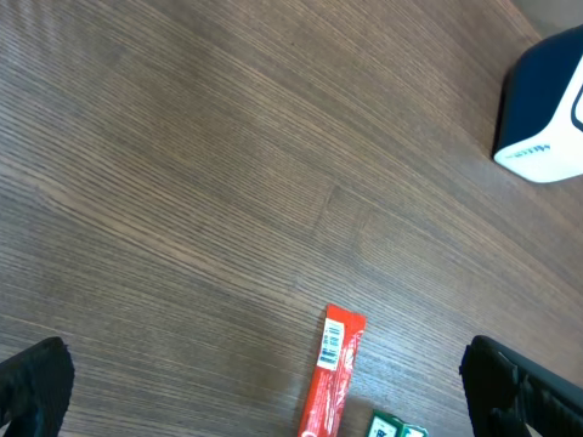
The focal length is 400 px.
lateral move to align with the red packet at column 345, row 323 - 5.5 cm right
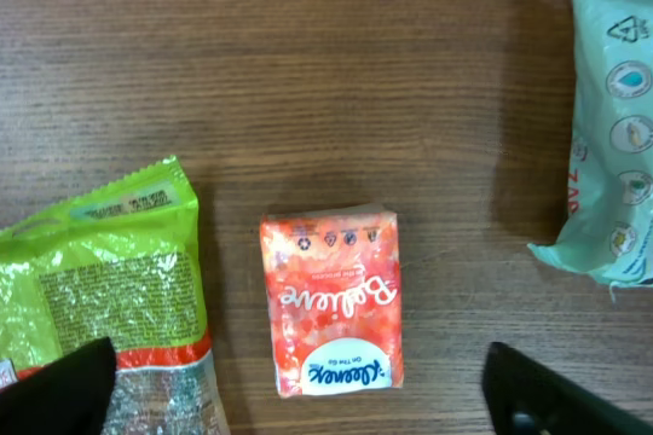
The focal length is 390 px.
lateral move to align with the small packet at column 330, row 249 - 1.2 cm right
